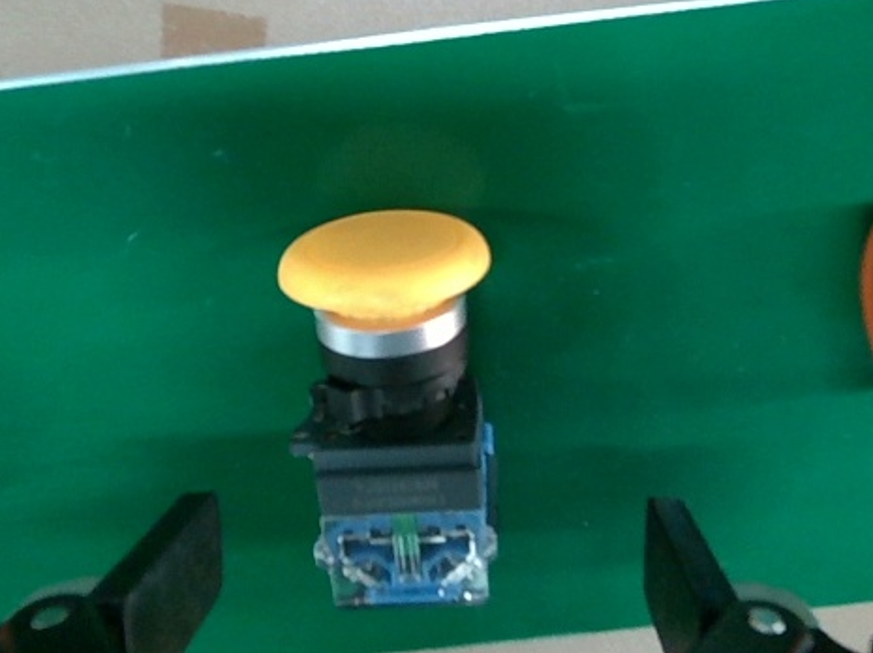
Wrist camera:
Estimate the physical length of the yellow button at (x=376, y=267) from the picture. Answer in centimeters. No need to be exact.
Roughly 4cm.
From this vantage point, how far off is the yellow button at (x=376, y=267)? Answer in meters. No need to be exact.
The depth is 0.13m.
